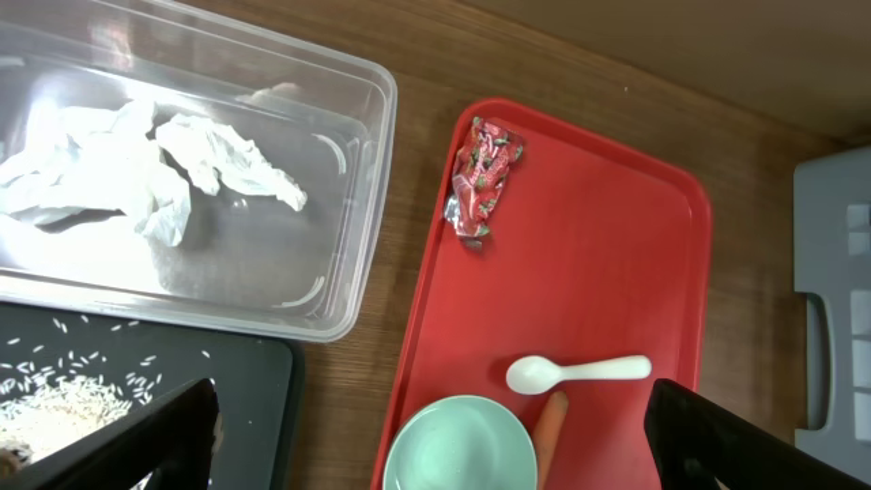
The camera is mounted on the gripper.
1. Starting a slow downward pan at the top of the picture, which would a viewer see before the other: the red candy wrapper or the orange carrot?
The red candy wrapper.
2. If this image were displayed normally, would the part of the red tray at pixel <579, 291> show up on the right or left half?
Right.
3. From which side should air be blown at the red tray at pixel <579, 291> to move it away from the photo's middle, left or right?
Left.
